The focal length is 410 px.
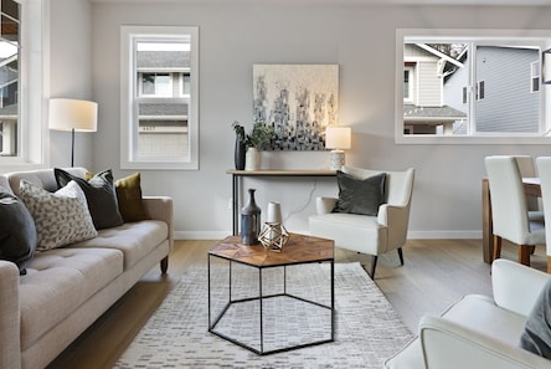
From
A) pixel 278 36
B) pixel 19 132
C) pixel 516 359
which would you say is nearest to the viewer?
pixel 516 359

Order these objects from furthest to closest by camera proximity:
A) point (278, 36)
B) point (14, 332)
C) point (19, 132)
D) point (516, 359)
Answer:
point (278, 36) > point (19, 132) > point (14, 332) > point (516, 359)

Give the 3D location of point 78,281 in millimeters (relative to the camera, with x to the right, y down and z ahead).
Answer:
(-890, 433, 1887)

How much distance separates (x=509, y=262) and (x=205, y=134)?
11.2 feet

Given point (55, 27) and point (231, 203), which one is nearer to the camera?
point (55, 27)

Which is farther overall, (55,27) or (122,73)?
(122,73)

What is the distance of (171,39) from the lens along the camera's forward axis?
174 inches

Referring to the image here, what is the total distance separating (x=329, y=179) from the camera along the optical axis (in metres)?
4.45

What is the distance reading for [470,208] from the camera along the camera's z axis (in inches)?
180

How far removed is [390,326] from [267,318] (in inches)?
26.9

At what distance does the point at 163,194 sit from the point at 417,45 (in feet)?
10.8

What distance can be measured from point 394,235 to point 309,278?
79 centimetres

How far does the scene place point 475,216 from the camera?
15.0 feet

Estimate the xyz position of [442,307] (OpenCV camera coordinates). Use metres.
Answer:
(1.03, 0.75, 2.60)

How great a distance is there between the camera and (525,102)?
181 inches

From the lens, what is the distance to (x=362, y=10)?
4345 millimetres

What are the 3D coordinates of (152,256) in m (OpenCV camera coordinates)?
(-0.86, 0.49, 2.90)

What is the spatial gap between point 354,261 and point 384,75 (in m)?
2.08

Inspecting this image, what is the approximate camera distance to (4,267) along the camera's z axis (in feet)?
4.49

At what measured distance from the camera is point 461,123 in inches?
183

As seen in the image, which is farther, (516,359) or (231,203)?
(231,203)

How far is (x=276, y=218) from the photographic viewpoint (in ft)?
7.87

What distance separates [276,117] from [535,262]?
2764 millimetres
